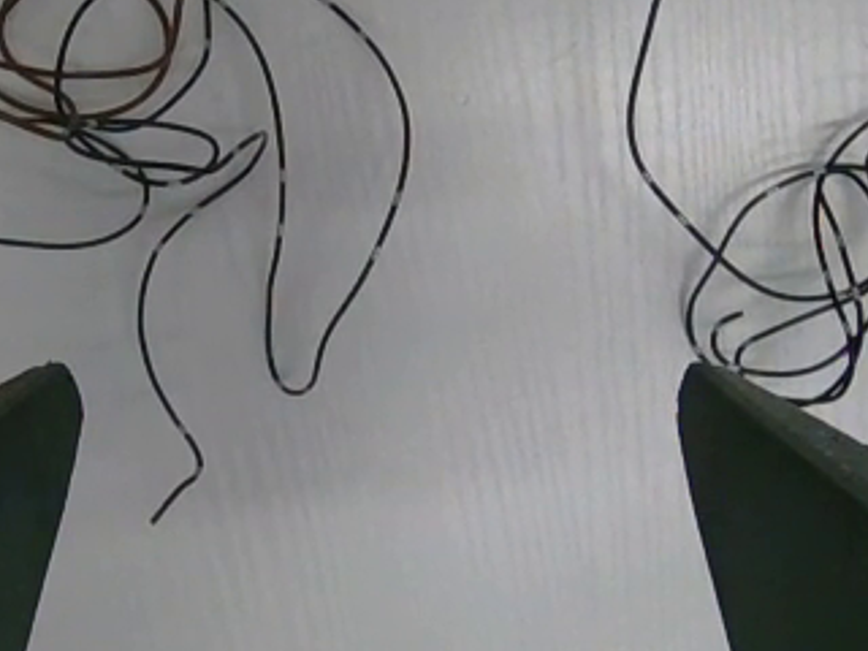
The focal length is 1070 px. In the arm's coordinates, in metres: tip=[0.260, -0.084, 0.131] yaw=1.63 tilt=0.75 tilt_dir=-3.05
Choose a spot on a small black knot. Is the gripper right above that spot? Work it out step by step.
Small black knot: pixel (817, 250)
Where the gripper would land: (395, 269)
Gap right in the image: about 0.105 m
Gap up in the image: about 0.005 m
Image right, in the arm's axes = (cos(yaw), sin(yaw)) = (cos(1.63), sin(1.63)) = (-0.059, 0.998)
Image up, in the arm's axes = (-sin(yaw), cos(yaw)) = (-0.998, -0.059)
Move = gap right * image right + gap up * image up = 0.105 * (-0.059, 0.998) + 0.005 * (-0.998, -0.059) = (-0.011, 0.104) m
Target = tip + move = (0.260, -0.084) + (-0.011, 0.104) = (0.249, 0.020) m
Distance to move = sqrt((-0.011)^2 + 0.104^2) = 0.105 m
Lined up (within 0.02 m)? 0.105 >= 0.02, so no
